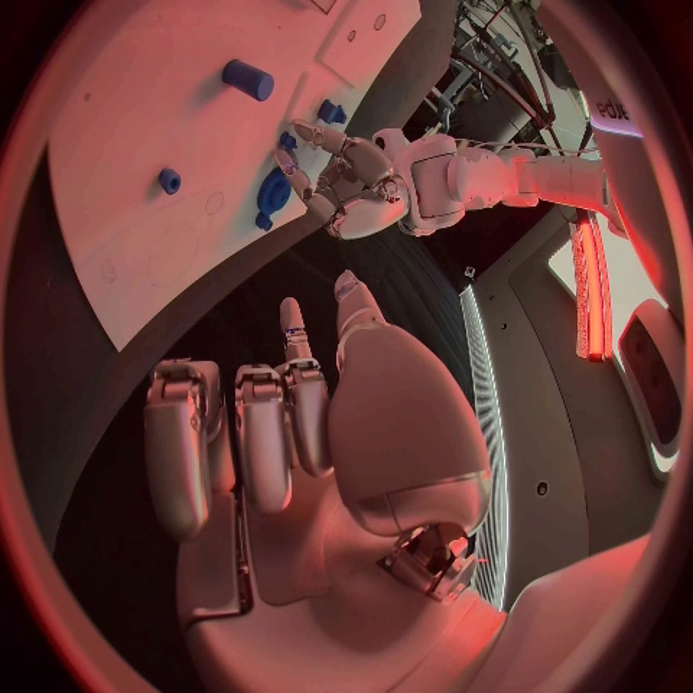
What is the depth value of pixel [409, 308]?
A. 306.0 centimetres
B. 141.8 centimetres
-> B
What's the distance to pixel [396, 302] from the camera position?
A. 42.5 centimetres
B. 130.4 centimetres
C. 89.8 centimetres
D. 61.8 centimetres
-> B
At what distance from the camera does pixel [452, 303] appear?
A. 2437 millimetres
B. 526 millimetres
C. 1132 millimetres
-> A
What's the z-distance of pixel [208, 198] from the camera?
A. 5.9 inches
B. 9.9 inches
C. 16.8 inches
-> A
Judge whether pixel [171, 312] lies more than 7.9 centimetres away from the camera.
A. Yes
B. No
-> A
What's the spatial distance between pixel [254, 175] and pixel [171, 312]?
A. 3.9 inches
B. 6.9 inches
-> B
